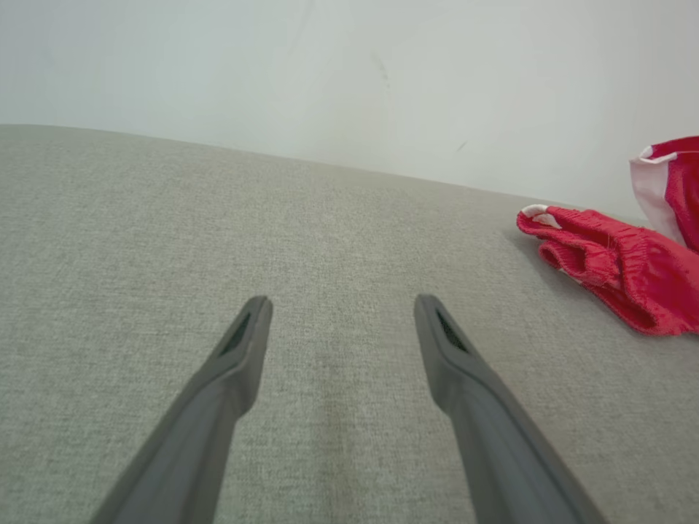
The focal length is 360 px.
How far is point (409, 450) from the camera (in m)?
0.142
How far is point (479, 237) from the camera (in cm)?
28.4
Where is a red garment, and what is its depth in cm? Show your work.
Position in the image: (672, 294)
Edges: (637, 330), (680, 245)
Apparent size = √((680 - 637)² + (330 - 245)²) = 95 px
Physical size ≈ 5.9 cm
Distance from the camera = focal length · physical size / apparent size = 360 · 5.9 / 95 = 22.4 cm
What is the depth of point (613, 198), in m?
0.654
